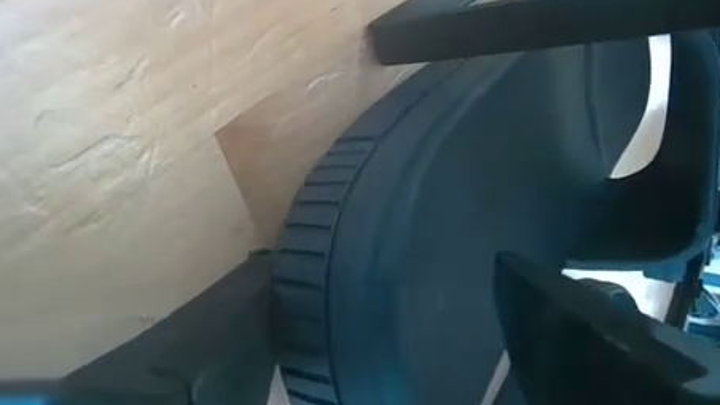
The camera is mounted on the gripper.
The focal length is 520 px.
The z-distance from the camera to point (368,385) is 10.4 centimeters.
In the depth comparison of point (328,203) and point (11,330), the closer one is point (11,330).
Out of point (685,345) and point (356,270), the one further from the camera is point (356,270).
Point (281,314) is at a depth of 10.4 centimeters.
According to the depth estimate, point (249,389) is 8.7 centimeters from the camera.
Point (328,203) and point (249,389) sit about 4.0 centimeters from each other.
